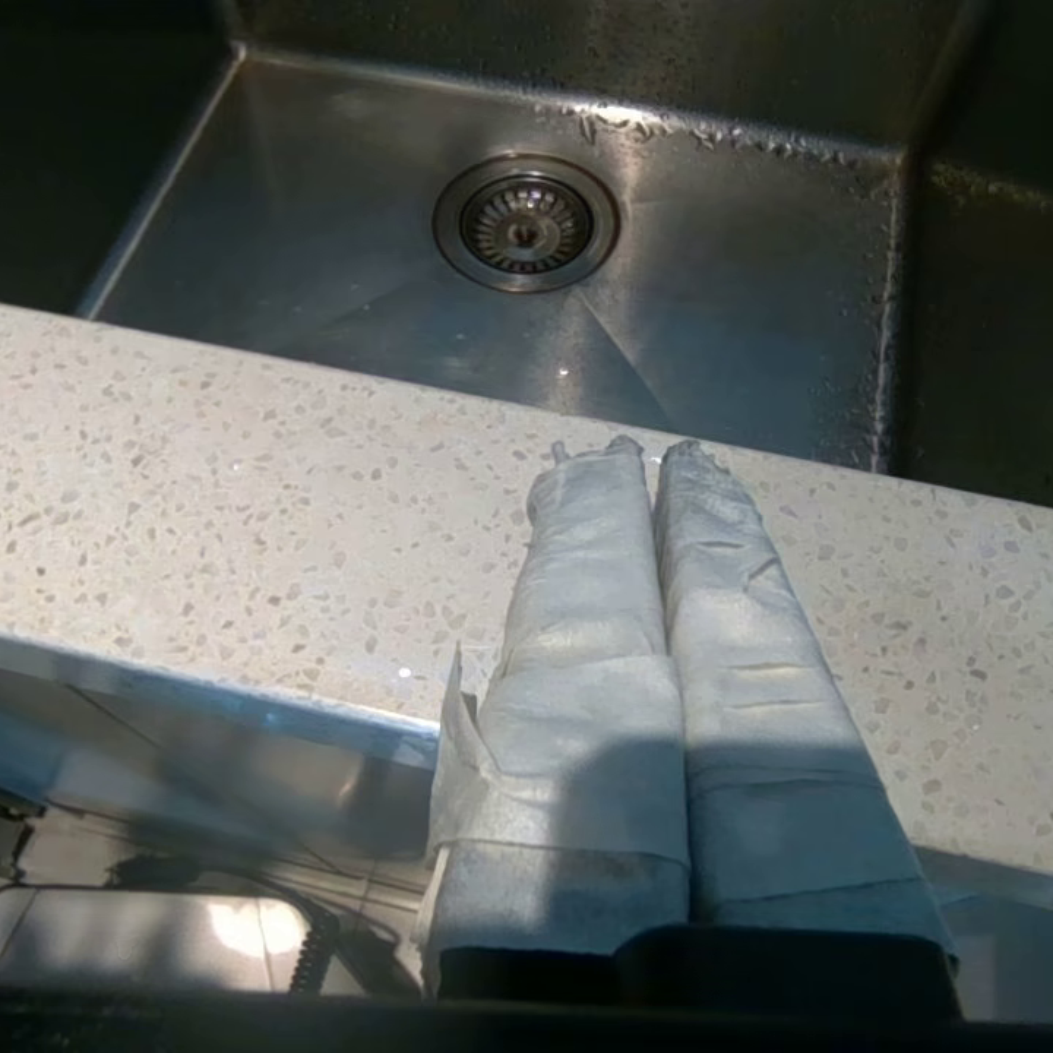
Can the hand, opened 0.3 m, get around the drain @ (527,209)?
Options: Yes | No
Yes
